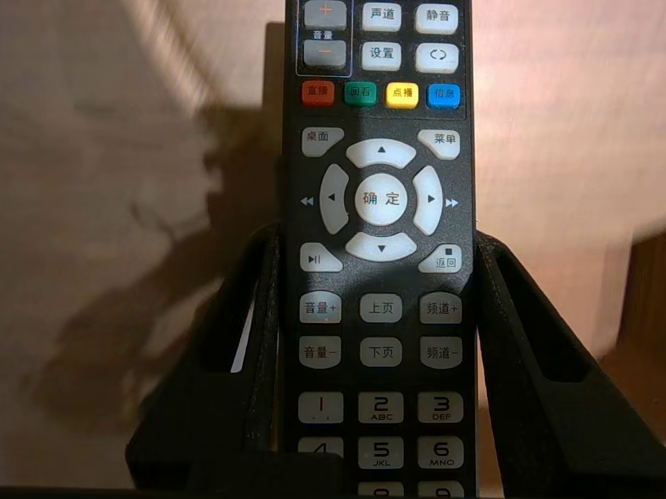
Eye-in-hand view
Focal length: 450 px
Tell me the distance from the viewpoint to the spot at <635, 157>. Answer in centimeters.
Around 23.6 cm
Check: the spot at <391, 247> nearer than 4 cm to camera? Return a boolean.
False
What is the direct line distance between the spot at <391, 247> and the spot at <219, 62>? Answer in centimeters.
Around 17.0 cm
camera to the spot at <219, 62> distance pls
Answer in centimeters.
Around 21.9 cm
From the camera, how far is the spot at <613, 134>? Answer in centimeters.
Around 23.3 cm
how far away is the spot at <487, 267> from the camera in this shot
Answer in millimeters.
Around 85 mm
